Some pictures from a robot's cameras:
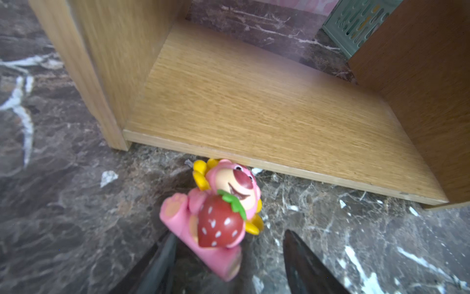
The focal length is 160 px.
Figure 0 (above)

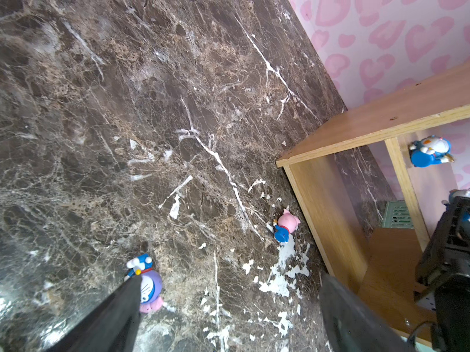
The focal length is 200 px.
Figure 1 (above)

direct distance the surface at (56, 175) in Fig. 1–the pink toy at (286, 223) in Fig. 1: 12 inches
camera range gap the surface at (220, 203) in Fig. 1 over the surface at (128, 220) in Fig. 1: 3 inches
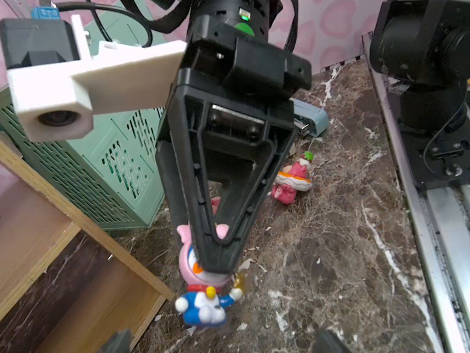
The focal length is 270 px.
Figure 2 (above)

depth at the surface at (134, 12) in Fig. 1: 10 inches
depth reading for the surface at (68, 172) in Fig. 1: 7 inches
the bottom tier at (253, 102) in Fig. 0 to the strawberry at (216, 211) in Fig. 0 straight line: 4 inches
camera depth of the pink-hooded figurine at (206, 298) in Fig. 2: 5 inches
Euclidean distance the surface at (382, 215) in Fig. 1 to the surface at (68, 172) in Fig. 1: 29 inches
